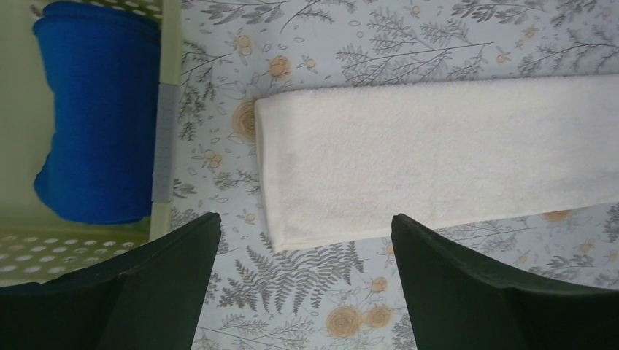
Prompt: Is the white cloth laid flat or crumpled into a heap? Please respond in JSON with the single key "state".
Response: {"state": "laid flat"}

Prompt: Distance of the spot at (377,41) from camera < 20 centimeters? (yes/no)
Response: No

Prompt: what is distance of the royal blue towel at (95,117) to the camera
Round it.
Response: It's 22 centimeters away.

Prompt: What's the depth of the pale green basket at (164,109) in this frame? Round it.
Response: It's roughly 20 centimeters from the lens.

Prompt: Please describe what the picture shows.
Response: A white cloth lies flat on a surface with a botanical pattern, beside a pale green basket holding a rolled or folded blue cloth, with two dark gripper fingers in the foreground.

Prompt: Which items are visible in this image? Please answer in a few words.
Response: White cloth, blue cloth, pale green basket, plant-patterned surface, dark gripper fingers.

